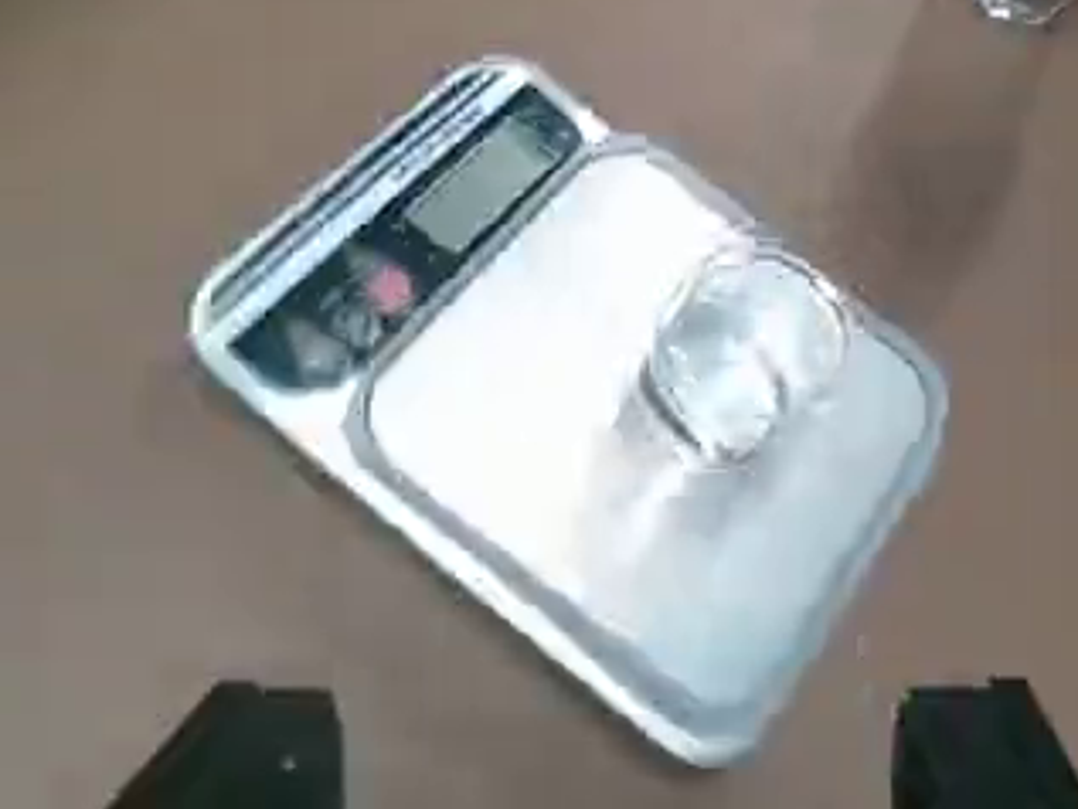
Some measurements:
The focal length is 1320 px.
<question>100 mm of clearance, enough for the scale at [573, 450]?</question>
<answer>no</answer>
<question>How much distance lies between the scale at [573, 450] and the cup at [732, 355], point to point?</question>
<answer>62 mm</answer>
